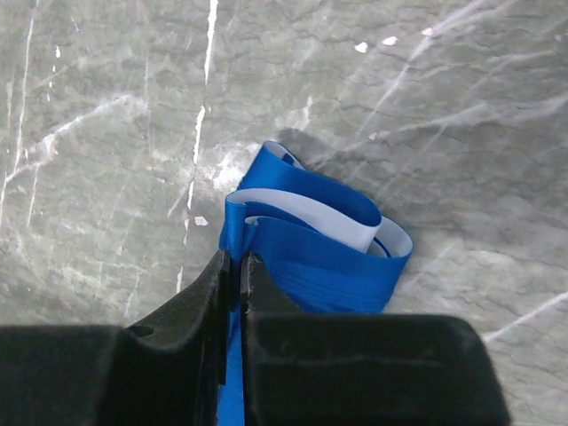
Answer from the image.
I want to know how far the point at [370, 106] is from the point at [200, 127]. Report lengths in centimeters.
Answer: 8.6 cm
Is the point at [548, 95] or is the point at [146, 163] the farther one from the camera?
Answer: the point at [146, 163]
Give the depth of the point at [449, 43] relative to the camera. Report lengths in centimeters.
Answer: 14.4 cm
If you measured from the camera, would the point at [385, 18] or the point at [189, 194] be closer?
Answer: the point at [385, 18]
